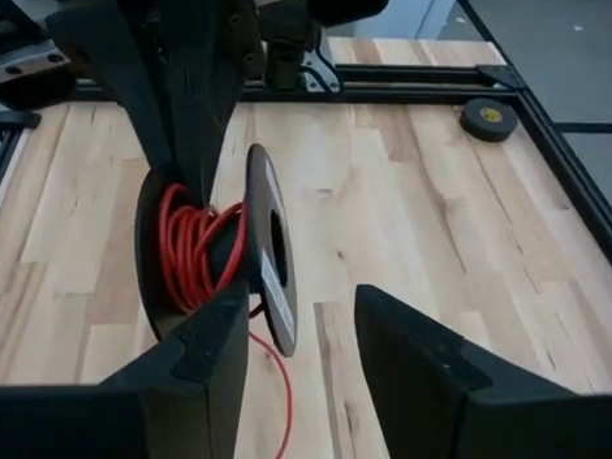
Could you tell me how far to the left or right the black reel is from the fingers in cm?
left 1.0 cm
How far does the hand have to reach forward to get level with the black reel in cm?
1.7 cm
